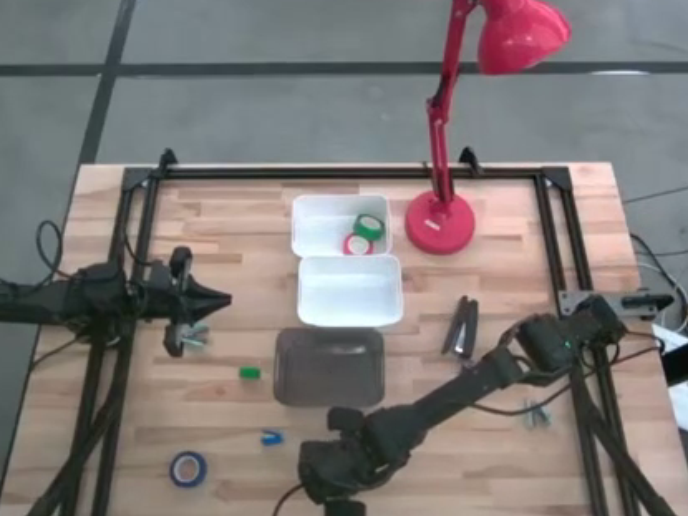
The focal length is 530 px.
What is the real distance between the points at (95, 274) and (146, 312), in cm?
10.8
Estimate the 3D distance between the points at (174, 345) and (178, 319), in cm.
5.7
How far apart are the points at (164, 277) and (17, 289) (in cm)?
25.0
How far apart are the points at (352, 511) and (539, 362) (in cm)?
36.7
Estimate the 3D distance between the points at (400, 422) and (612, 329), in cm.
42.3
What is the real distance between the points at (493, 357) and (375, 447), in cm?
19.9
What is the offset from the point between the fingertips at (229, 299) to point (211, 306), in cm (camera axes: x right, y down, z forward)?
-2.7, 0.9, -1.7
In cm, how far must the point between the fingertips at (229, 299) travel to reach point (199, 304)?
5.0
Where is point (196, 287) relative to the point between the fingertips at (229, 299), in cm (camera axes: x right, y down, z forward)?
-5.4, -2.0, -0.9
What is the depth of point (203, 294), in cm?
88.8
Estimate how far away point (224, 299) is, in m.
0.90
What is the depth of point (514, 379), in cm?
66.9
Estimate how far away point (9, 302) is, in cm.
83.9
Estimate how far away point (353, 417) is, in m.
0.90
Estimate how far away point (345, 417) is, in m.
0.89
